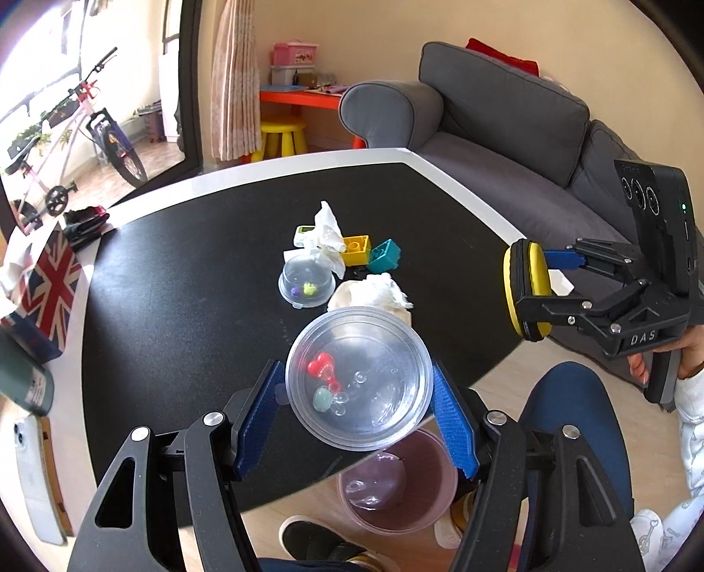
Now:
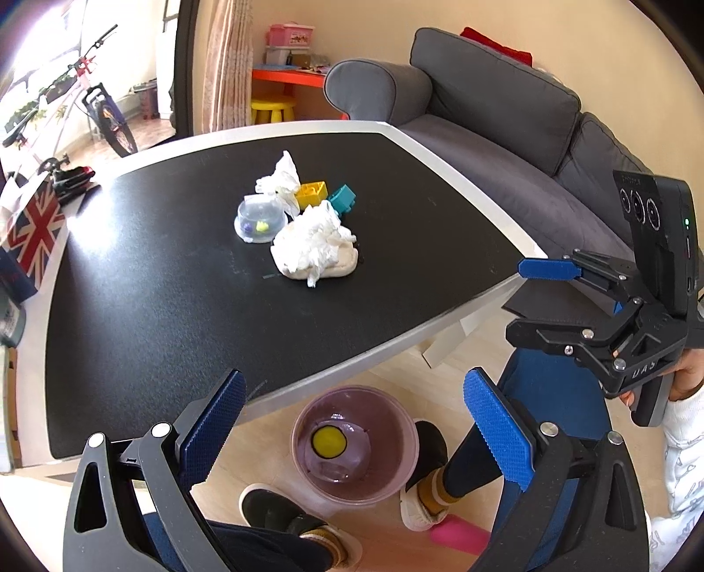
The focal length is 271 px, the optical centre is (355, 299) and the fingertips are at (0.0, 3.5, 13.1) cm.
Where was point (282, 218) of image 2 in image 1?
[330, 280]
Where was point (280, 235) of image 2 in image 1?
[333, 302]
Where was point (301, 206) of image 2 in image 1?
[346, 264]
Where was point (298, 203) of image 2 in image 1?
[343, 260]
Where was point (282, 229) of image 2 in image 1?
[334, 294]
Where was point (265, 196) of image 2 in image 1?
[306, 252]
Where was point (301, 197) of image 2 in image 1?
[347, 255]
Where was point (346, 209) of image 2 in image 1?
[393, 266]
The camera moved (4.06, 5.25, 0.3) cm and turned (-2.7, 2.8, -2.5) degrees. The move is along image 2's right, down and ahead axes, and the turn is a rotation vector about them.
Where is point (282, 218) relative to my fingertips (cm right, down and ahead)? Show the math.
Match in image 1: (330, 280)
Lens distortion: too large to triangulate
Depth by eye ~ 28.7 cm
Right of the camera ~ -8.2 cm
Down from the camera ~ -9.0 cm
From the fingertips = (right, down, depth) - fingertips = (-8.2, -9.0, 28.7) - (0.0, 3.5, 13.1) = (-8.2, -12.5, 15.6) cm
Would closing now pinch that exact spot? no
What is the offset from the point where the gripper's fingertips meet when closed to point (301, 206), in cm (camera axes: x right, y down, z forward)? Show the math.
Match in image 1: (346, 264)
Lens distortion: too large to triangulate
Depth by eye ~ 30.2 cm
Right of the camera ~ -6.4 cm
Down from the camera ~ -10.9 cm
From the fingertips = (right, down, depth) - fingertips = (-6.4, -10.9, 30.2) - (0.0, 3.5, 13.1) = (-6.4, -14.4, 17.1) cm
Would closing now pinch that exact spot? no
